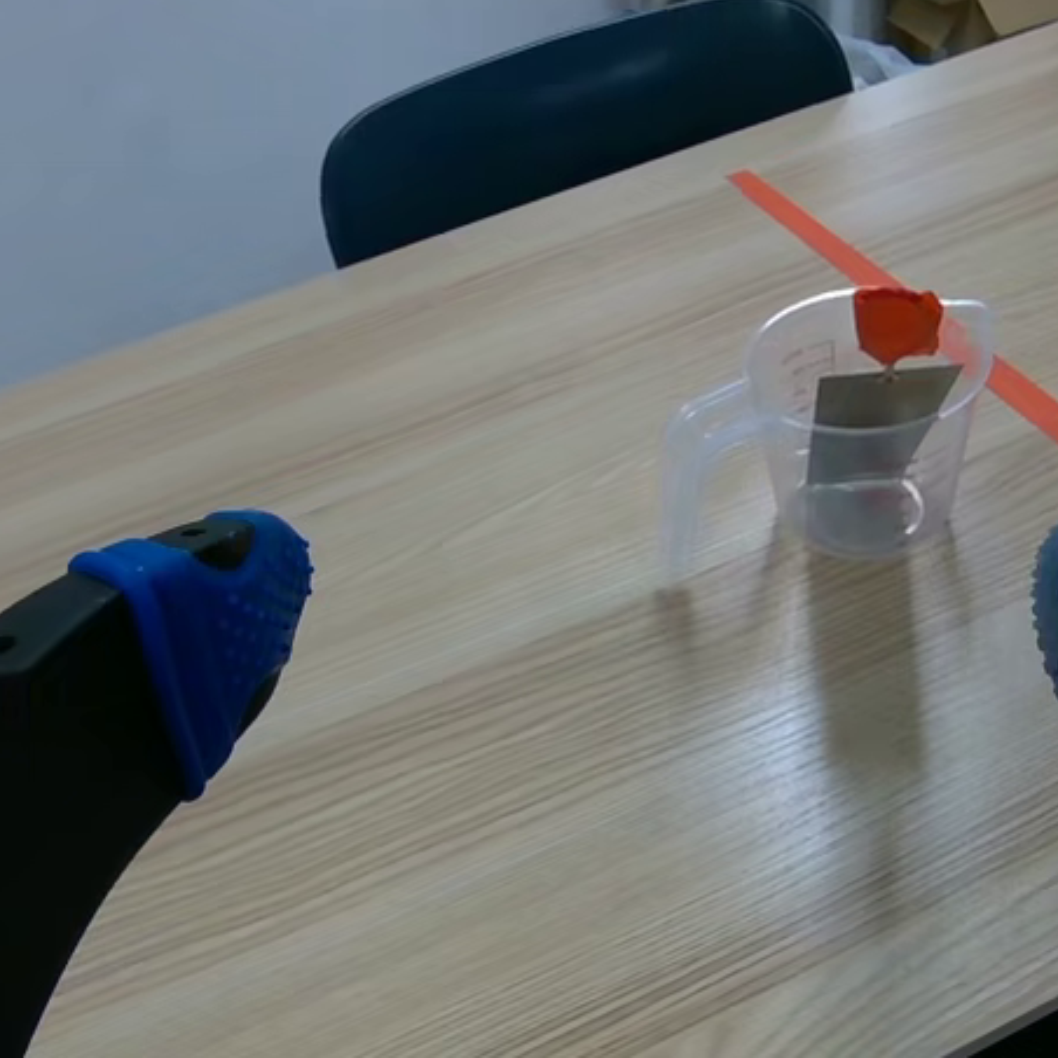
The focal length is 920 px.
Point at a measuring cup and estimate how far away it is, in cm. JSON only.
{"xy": [890, 502], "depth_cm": 35.4}
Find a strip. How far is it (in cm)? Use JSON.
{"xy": [1010, 385], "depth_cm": 45.2}
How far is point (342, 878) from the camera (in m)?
0.331
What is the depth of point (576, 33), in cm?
71.8
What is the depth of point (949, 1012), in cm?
26.6
